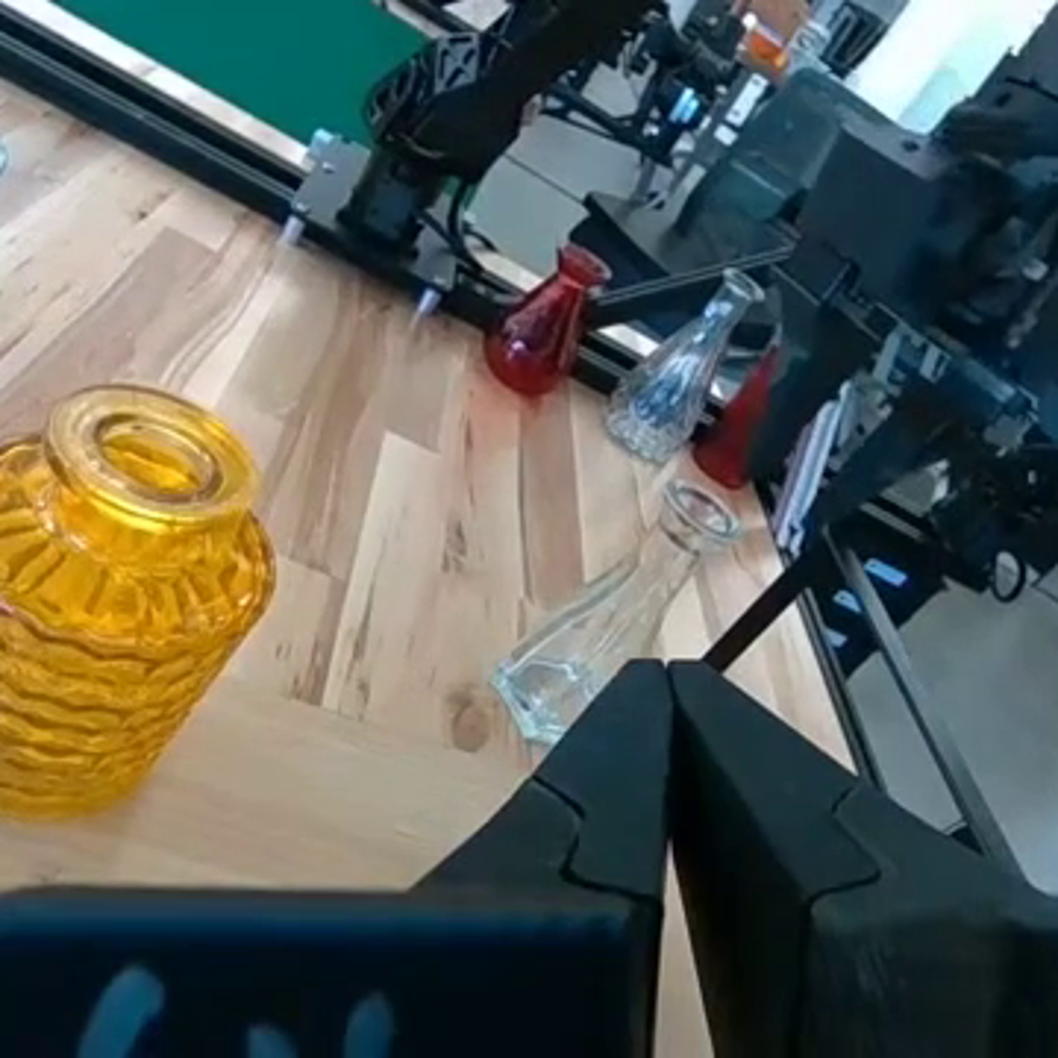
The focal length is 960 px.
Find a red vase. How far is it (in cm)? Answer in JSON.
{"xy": [533, 342], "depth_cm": 67.2}
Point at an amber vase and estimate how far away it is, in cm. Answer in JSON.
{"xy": [101, 577], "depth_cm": 20.0}
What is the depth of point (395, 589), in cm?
45.2
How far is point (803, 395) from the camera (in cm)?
35.8
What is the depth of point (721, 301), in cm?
69.2
